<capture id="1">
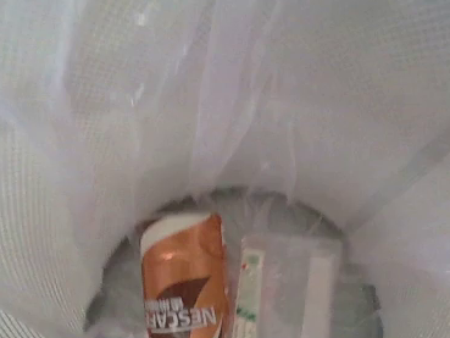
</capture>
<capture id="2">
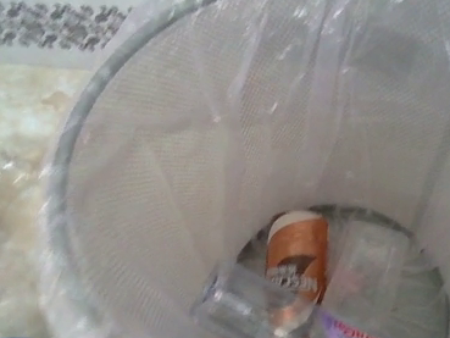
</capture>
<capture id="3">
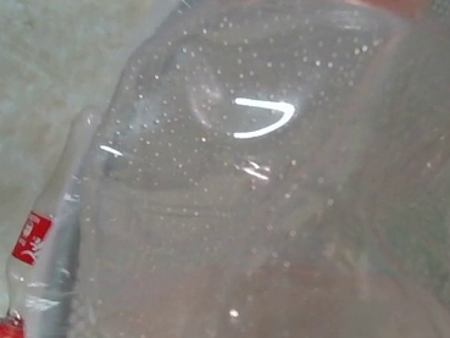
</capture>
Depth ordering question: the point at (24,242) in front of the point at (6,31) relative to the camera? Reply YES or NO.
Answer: YES
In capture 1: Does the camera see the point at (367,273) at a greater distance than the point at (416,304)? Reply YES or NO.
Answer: YES
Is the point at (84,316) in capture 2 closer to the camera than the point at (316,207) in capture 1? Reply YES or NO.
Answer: YES
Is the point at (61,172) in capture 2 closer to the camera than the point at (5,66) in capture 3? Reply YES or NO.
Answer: YES
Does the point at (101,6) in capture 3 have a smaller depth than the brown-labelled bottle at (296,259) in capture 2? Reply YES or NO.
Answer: NO
